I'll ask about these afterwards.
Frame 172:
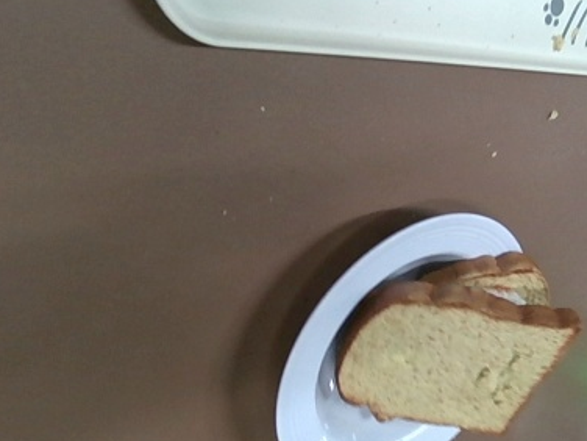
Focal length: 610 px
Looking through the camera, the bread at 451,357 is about 14.8 inches away.
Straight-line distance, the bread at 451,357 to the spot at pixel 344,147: 5.9 inches.
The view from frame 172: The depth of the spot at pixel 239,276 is 13.7 inches.
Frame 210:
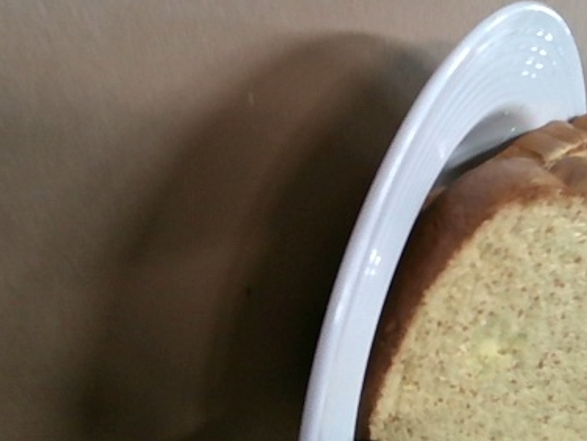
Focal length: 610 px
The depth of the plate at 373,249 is 4.9 inches.
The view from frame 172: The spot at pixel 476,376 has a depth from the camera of 15.2 inches.
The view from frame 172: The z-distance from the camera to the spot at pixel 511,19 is 14.7 inches.
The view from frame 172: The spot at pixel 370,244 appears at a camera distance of 15.3 inches.
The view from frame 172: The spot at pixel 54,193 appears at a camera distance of 11.1 inches.
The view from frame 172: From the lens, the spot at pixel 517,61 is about 15.3 inches away.
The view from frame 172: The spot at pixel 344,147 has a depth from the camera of 13.8 inches.
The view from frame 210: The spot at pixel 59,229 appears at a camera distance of 4.9 inches.
